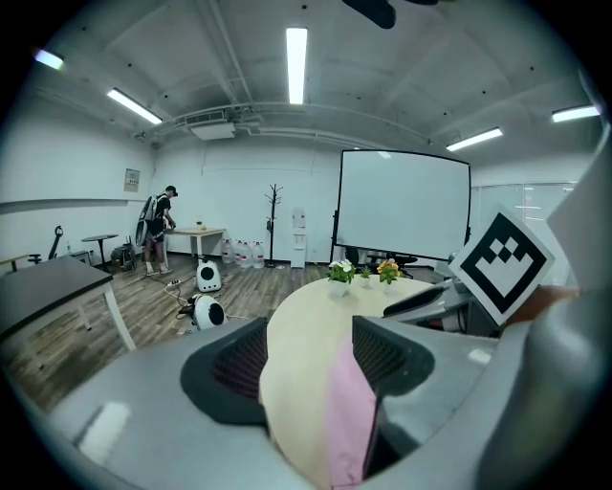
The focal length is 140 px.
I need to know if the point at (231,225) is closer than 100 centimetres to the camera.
no
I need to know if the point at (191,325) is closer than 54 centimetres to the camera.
no
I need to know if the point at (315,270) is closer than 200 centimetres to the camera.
no
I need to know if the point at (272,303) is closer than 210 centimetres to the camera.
yes
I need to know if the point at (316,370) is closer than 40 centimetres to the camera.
yes
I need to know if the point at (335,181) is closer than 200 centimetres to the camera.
no
